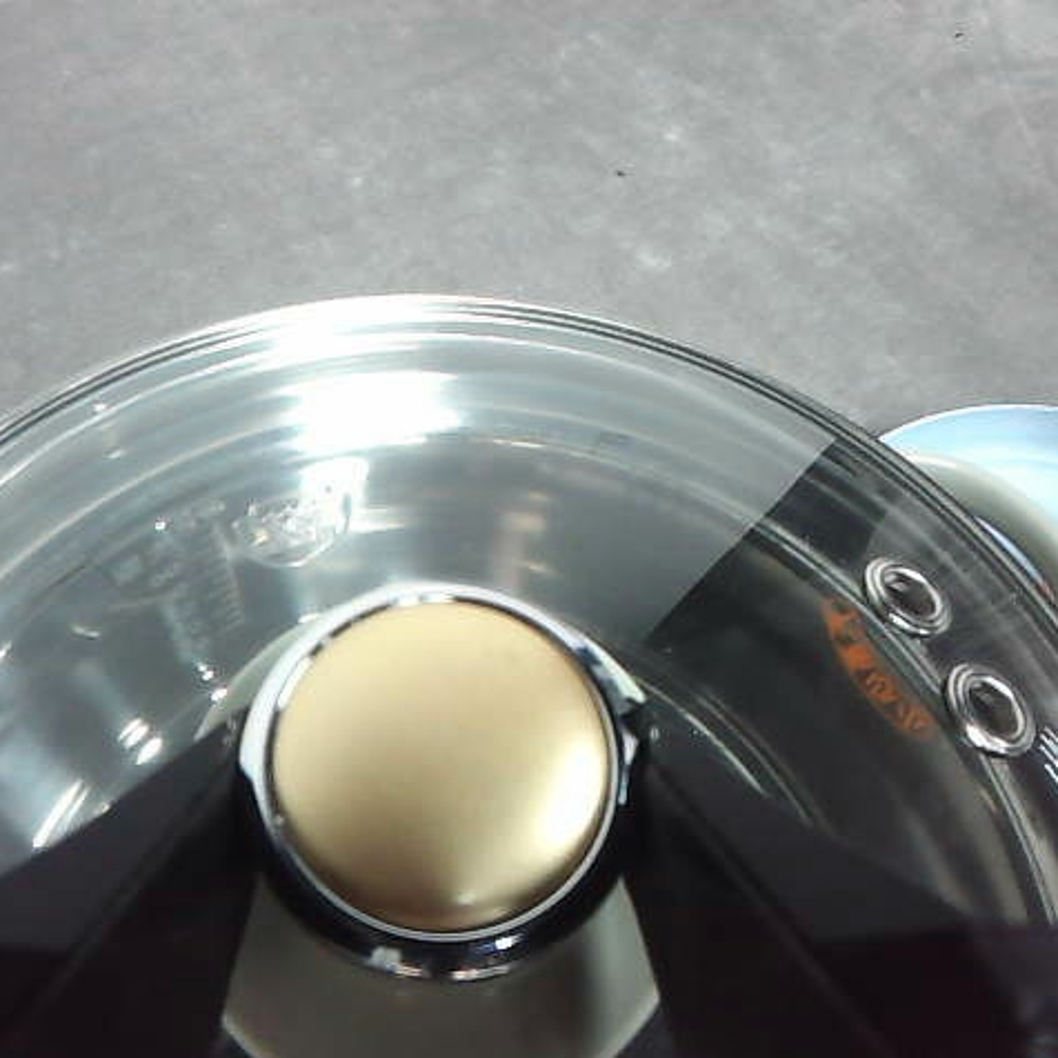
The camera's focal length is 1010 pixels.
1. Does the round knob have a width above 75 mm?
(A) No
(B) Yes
A
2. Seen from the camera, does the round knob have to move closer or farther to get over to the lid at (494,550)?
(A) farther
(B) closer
A
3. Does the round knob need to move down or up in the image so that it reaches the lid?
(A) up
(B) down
A
